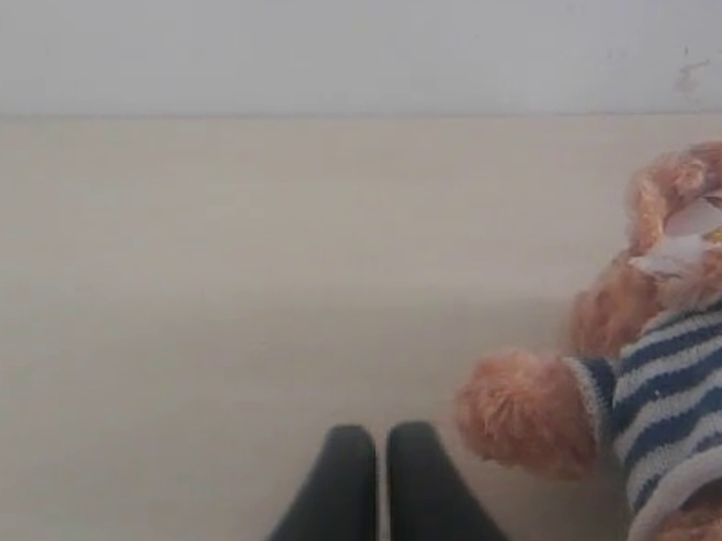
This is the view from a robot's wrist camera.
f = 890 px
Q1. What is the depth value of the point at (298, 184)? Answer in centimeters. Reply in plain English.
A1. Along the camera's viewing axis, the point at (298, 184) is 58.6 cm out.

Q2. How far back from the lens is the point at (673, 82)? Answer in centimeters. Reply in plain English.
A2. The picture puts the point at (673, 82) at a depth of 64.0 cm.

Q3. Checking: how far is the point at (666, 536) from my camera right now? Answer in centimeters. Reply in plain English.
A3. By my estimate, the point at (666, 536) is 27.1 cm from the camera.

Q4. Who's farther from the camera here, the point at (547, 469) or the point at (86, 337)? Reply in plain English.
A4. Of the point at (547, 469) and the point at (86, 337), the more remote from the camera is the point at (86, 337).

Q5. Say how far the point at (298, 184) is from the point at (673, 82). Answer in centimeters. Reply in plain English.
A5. Straight-line distance, the point at (298, 184) to the point at (673, 82): 28.2 cm.

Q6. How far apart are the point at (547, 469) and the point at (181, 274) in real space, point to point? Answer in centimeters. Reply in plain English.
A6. In the real scene, the point at (547, 469) and the point at (181, 274) are separated by 25.7 cm, point to point.

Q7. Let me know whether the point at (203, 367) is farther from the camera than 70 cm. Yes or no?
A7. No

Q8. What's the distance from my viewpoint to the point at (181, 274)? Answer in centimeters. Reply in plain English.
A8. The camera sees the point at (181, 274) at a depth of 50.2 cm.

